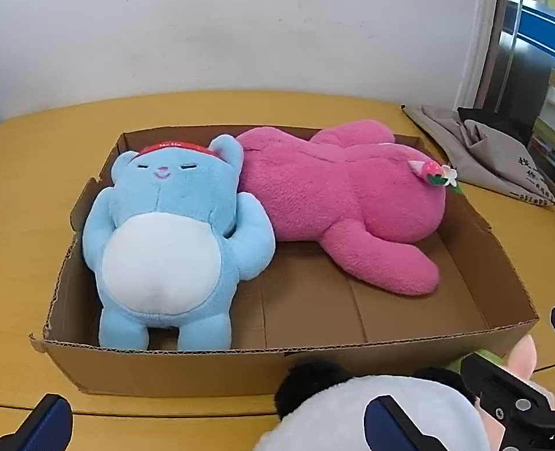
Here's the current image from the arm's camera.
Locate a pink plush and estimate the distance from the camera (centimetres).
(339,196), 37.1 cm
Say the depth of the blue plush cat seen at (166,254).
Around 25.8 cm
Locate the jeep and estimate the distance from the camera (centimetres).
Not in view
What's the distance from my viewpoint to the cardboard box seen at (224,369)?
Around 23.3 cm
